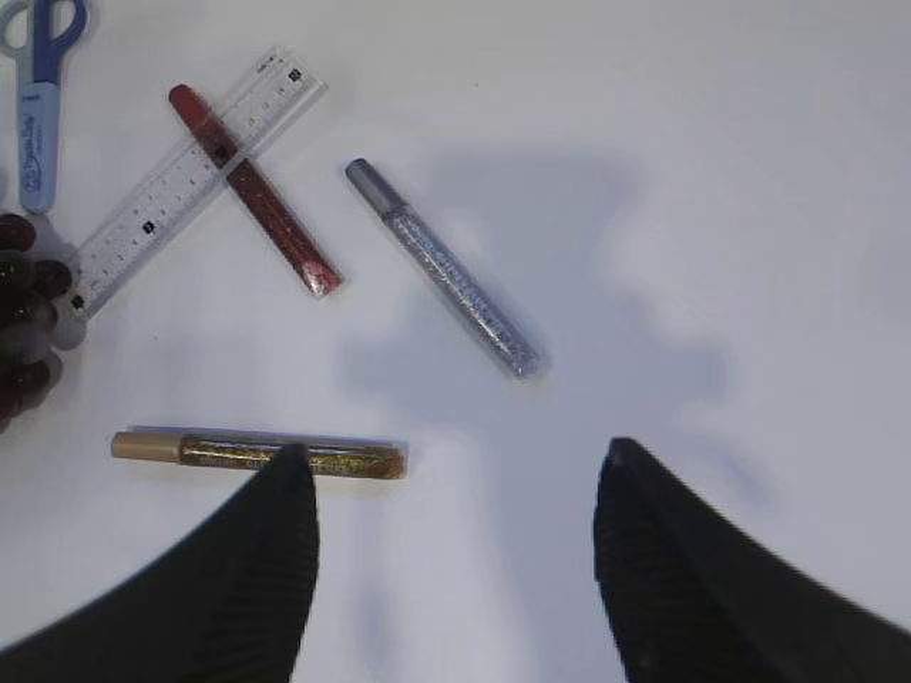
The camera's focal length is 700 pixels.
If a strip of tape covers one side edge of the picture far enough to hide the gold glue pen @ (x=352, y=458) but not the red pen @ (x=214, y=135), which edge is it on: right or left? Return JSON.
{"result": "right"}
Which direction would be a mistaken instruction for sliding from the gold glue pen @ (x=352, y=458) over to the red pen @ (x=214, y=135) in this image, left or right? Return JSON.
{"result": "right"}
